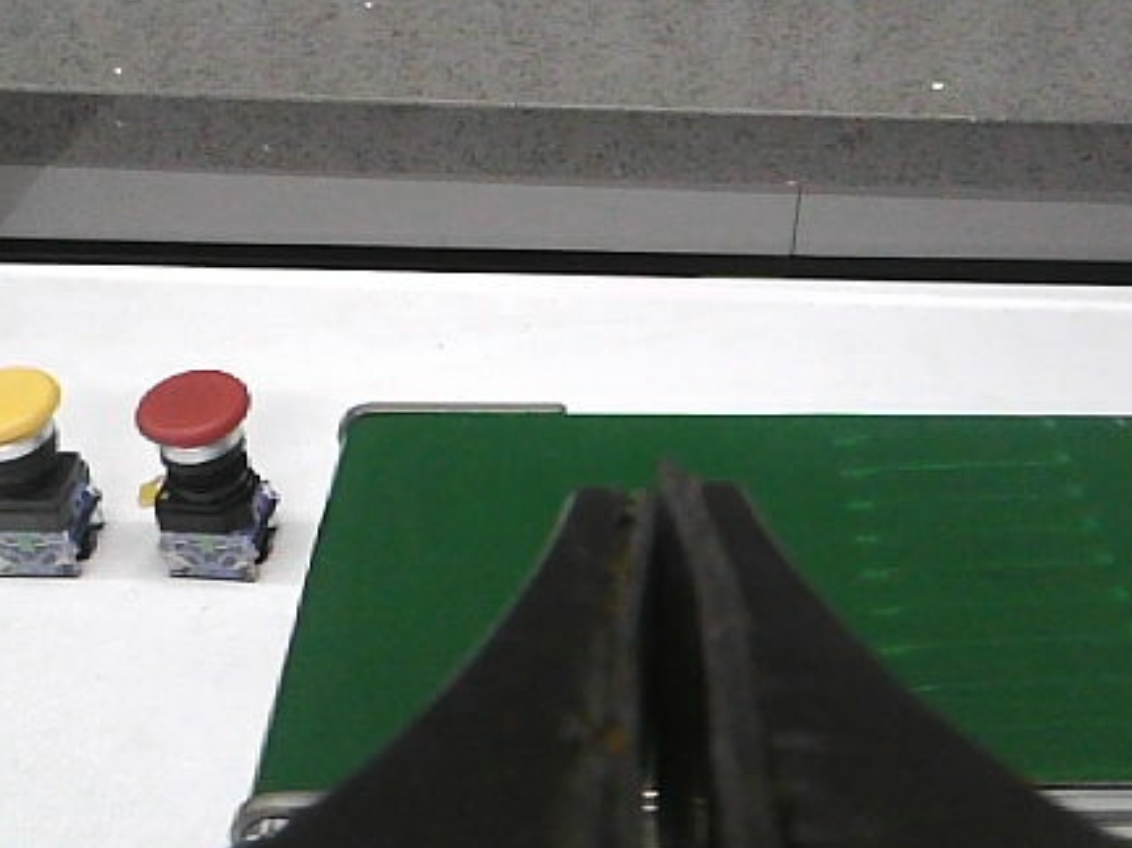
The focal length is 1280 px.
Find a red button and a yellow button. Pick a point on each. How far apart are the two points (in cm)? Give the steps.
Red button: at (200, 405), depth ≈ 45.4 cm
Yellow button: at (1, 405), depth ≈ 45.0 cm
Offset in the image plane ≈ 6.7 cm
Depth offset = 45.4 - 45.0 = 0.4 cm
Distance = √(offset in the image plane² + depth offset²) = √(6.7² + 0.4²) = 6.7 cm
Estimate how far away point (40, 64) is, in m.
0.624
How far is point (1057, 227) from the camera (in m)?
0.643
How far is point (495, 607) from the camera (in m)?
0.392
